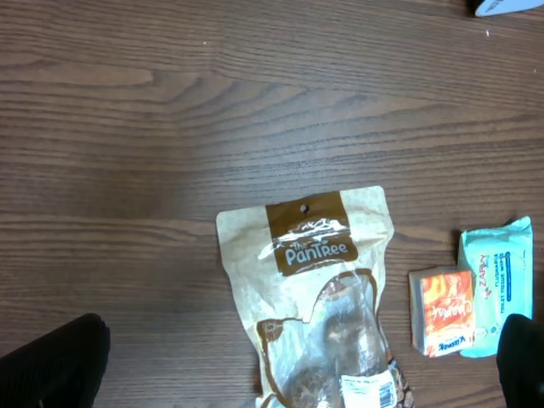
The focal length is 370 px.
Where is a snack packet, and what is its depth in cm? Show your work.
Location: (302, 245)
Edges: (240, 314), (380, 298)
Span in pixels = √((380 − 240)² + (314 − 298)²) = 141 px
True span ≈ 12.8 cm
Depth = focal length × true span / span in pixels = 370 × 12.8 / 141 = 33.6 cm
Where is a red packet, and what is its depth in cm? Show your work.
Location: (440, 287)
Edges: (440, 268), (444, 353)
Span in pixels = √((444 − 440)² + (353 − 268)²) = 85 px
True span ≈ 7.8 cm
Depth = focal length × true span / span in pixels = 370 × 7.8 / 85 = 34.0 cm
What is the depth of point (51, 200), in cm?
29.1
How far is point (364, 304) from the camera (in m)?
0.328
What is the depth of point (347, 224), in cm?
32.2
